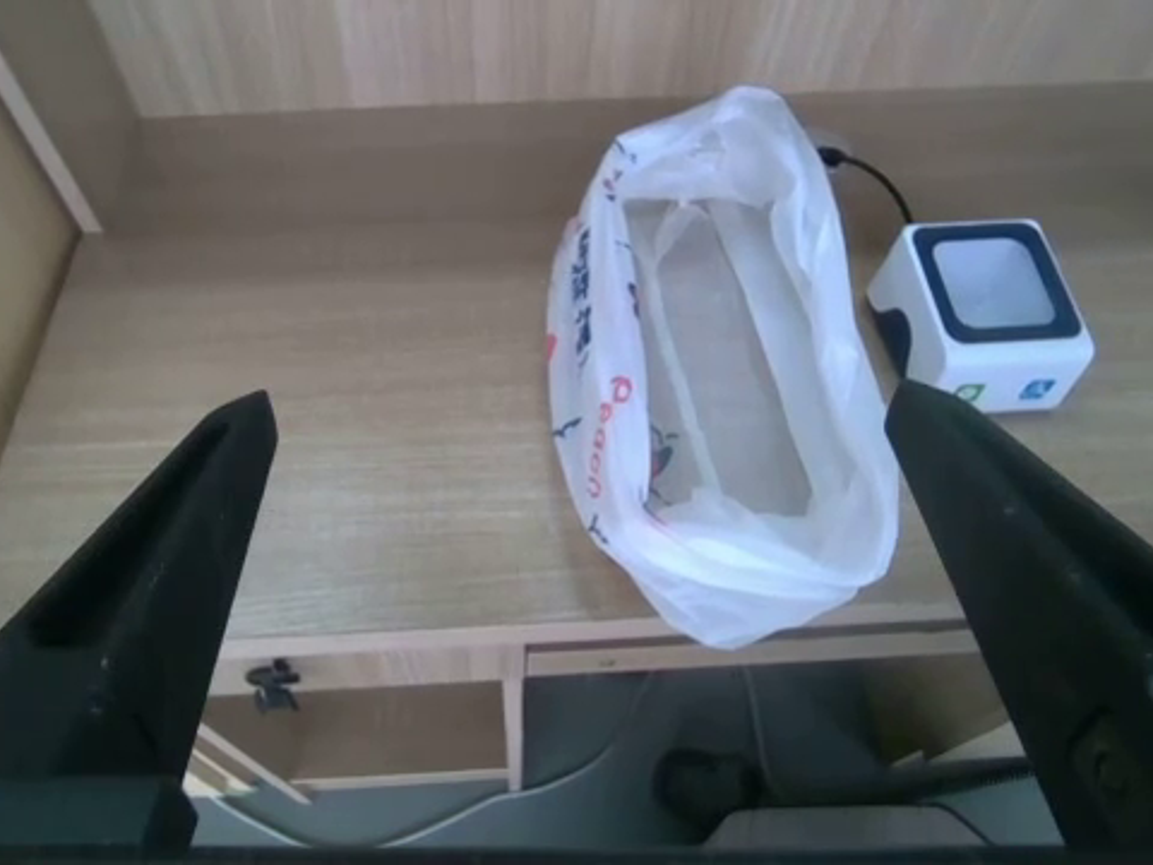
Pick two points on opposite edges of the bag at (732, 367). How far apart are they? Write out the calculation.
Actual size ~ 17.7 cm
Endpoints: (552, 411), (858, 338)
Size in pixels = sqrt((858 - 552)**2 + (411 - 338)**2) = 315 px
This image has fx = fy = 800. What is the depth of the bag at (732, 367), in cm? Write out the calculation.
Depth = focal length * actual size / size in pixels = 800 * 17.7 / 315 = 45.0 cm
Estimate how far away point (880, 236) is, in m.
0.60
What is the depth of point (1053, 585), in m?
0.09
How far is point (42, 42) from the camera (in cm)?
53.4
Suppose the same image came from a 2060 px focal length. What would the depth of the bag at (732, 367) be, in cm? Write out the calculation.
Depth = focal length * actual size / size in pixels = 2060 * 17.7 / 315 = 115.8 cm
